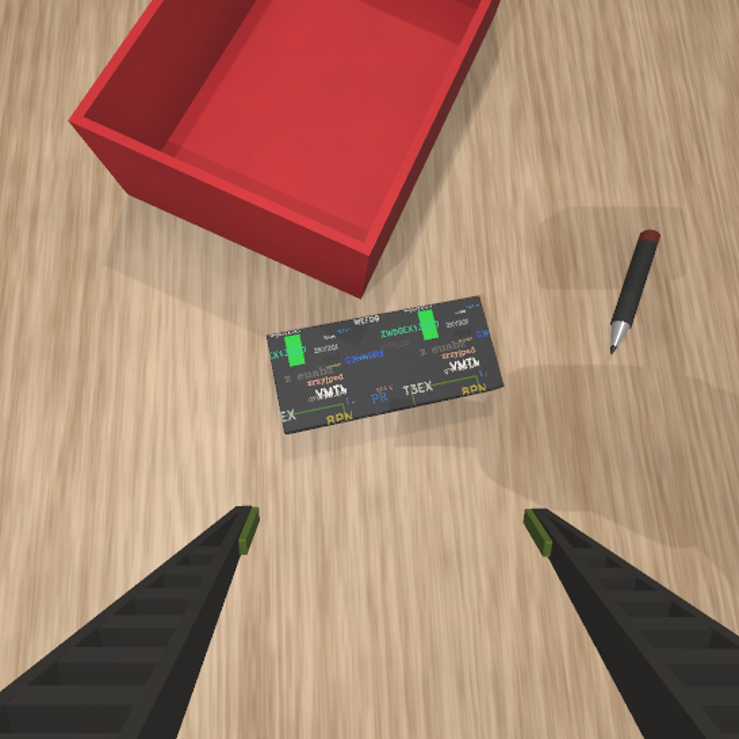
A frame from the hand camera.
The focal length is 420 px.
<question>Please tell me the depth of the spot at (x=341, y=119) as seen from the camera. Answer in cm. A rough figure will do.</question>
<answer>Roughly 33 centimetres.</answer>
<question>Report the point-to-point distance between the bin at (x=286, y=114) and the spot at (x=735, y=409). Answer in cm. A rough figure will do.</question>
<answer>Roughly 41 centimetres.</answer>
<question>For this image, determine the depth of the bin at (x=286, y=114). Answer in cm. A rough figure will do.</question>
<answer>Roughly 33 centimetres.</answer>
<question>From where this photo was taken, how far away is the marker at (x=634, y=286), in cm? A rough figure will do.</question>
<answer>Roughly 31 centimetres.</answer>
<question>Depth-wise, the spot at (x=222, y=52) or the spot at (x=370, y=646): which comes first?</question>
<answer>The spot at (x=370, y=646).</answer>
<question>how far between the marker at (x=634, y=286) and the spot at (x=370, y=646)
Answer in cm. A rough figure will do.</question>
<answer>Roughly 31 centimetres.</answer>
